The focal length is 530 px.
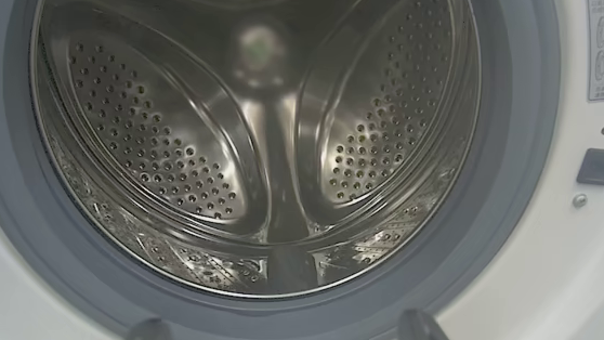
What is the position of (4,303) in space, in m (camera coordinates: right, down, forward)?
(-0.189, 0.084, 0.325)

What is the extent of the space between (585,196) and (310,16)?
0.38 m

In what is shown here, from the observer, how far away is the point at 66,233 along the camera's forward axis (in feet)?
1.11

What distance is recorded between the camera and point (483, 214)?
0.33 m

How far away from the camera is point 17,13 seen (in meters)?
0.28

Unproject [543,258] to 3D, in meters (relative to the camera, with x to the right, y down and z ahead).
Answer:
(0.160, 0.058, 0.346)

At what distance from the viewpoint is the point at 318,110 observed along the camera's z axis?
2.163 feet

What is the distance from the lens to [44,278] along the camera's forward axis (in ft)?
1.05

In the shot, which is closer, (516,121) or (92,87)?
(516,121)

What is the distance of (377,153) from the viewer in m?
0.69

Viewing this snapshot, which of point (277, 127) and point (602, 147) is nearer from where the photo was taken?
point (602, 147)

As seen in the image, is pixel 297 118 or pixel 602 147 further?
pixel 297 118

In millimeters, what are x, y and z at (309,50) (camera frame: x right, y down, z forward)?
(8, -132, 640)

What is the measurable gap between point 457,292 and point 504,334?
5.1 cm

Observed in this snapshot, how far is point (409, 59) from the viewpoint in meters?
0.66

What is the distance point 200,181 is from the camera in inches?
26.59

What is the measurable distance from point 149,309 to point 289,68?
375mm

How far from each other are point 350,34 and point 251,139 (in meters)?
0.16

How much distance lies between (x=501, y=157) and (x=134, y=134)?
0.47 meters

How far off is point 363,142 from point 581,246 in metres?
0.36

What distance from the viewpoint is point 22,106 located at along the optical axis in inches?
12.57
